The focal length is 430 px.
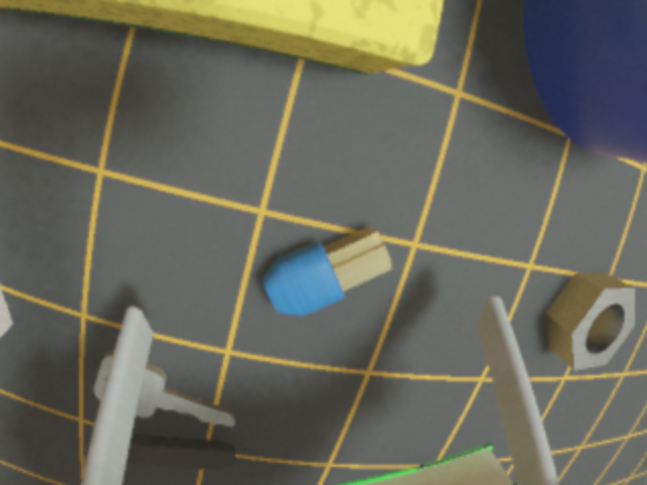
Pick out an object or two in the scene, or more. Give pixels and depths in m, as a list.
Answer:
- key [165, 396]: 0.126 m
- nut [579, 315]: 0.130 m
- plug [325, 272]: 0.111 m

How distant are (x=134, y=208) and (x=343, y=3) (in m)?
0.077

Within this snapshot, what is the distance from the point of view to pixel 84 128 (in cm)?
10.0

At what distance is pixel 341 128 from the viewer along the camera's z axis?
11.1cm

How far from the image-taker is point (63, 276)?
0.112 meters

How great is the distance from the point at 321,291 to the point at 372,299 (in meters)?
0.023

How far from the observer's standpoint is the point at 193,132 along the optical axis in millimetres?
105

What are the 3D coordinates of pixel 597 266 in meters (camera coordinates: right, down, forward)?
(0.105, 0.014, 0.144)

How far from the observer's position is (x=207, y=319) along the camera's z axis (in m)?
0.123

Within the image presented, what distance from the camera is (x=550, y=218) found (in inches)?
5.21

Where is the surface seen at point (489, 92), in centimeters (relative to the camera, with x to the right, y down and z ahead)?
(5.0, -4.3, 11.5)

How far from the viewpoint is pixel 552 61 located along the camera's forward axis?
0.336 ft

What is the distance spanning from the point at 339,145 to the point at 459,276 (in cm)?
5.7

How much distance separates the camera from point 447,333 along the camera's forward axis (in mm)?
139
